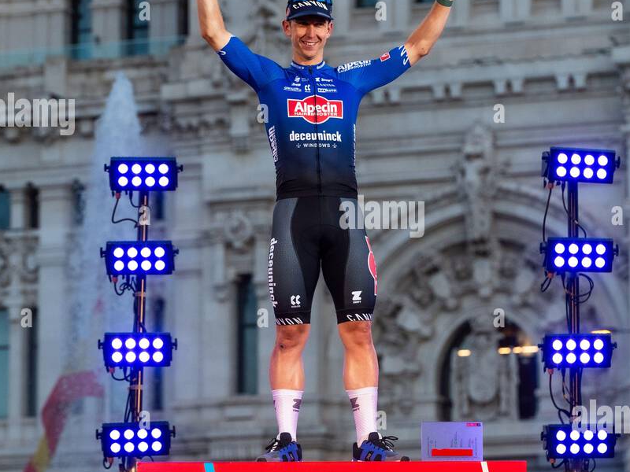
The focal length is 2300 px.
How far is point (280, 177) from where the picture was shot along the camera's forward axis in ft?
51.0

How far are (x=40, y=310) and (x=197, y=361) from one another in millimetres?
4678

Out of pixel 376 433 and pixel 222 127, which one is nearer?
pixel 376 433

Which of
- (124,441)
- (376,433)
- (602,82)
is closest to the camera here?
(376,433)

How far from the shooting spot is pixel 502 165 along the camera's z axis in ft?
163

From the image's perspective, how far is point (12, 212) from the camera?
5559 cm

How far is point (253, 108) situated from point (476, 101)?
5.09 meters

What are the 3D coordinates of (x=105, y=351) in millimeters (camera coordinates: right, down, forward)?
(-2090, 1150, 22953)

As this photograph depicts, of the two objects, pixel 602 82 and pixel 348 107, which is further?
pixel 602 82

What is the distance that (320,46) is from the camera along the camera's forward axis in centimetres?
1581

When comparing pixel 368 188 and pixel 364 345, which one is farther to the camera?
pixel 368 188

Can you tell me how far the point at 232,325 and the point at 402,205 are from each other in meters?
4.69

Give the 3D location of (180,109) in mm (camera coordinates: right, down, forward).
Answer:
(-3056, -2878, 52448)

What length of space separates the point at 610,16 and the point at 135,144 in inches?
442

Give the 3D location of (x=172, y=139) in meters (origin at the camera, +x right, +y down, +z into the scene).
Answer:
(-3.28, -2.22, 53.11)

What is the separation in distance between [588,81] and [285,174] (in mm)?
34582

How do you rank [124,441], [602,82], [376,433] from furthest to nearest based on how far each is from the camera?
[602,82] > [124,441] > [376,433]

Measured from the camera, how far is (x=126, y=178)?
2288 centimetres

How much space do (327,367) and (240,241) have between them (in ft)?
11.4

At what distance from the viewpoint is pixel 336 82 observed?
51.3 feet

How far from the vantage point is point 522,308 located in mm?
50315

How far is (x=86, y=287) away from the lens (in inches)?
2113

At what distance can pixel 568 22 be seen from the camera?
50116mm
